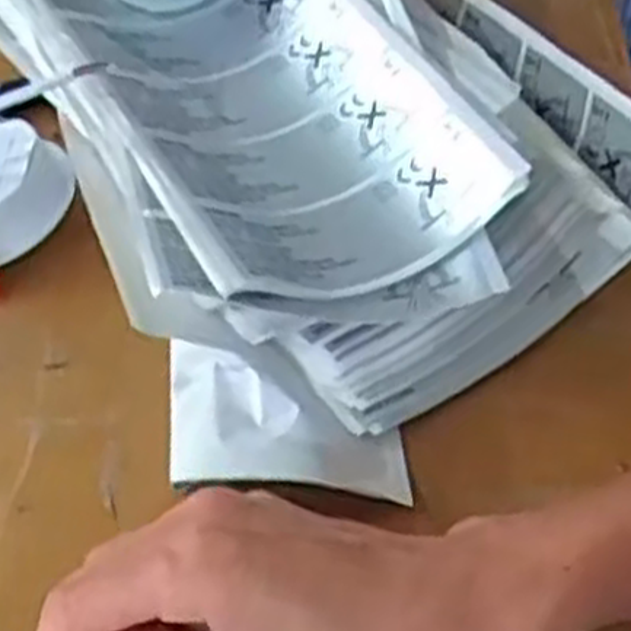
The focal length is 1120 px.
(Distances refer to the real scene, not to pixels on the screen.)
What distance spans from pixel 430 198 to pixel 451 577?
148 millimetres

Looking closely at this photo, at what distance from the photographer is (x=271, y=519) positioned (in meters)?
0.31

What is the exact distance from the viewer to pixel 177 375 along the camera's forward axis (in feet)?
1.33

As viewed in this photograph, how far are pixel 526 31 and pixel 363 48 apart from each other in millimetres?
70

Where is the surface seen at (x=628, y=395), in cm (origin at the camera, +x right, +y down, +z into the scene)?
(11.2, 2.9, 41.7)

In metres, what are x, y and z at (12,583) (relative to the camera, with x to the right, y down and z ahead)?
(-0.099, 0.088, 0.361)

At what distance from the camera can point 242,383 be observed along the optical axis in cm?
39.0

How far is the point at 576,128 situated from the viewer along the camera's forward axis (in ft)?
1.50

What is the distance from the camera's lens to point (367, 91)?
43.9 cm

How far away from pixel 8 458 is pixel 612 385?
220 millimetres

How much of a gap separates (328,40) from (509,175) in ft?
0.35

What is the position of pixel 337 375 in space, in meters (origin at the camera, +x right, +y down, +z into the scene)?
(0.008, 0.021, 0.404)

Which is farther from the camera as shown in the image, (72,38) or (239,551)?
(72,38)

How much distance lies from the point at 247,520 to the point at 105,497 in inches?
3.70

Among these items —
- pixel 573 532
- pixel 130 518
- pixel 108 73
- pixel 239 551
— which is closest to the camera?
pixel 239 551

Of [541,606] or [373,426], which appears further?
[373,426]

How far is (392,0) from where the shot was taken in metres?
0.46

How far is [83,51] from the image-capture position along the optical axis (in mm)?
449

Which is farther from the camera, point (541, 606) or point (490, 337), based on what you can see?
point (490, 337)

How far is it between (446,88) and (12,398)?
0.20 metres

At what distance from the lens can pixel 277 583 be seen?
11.61 inches

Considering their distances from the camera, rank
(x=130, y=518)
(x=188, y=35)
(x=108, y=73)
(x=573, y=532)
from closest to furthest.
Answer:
(x=573, y=532) < (x=130, y=518) < (x=108, y=73) < (x=188, y=35)

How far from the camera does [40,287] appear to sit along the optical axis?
1.442 ft
